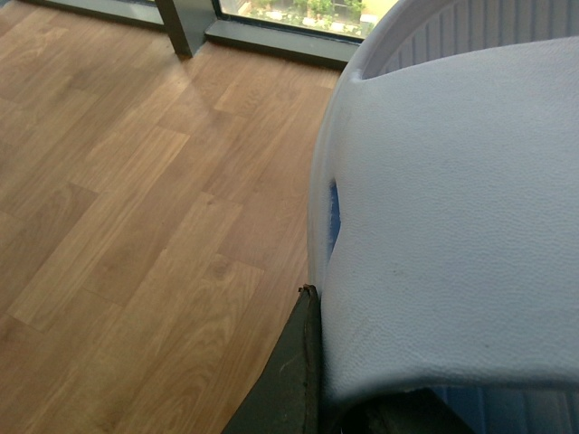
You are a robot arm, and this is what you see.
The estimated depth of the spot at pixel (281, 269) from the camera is 68 centimetres.
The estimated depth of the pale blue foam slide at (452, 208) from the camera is 6 centimetres.
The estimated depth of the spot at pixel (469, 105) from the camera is 7 centimetres.
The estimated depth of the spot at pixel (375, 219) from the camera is 7 centimetres.
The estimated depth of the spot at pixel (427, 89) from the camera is 8 centimetres.
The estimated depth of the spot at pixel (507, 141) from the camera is 6 centimetres.
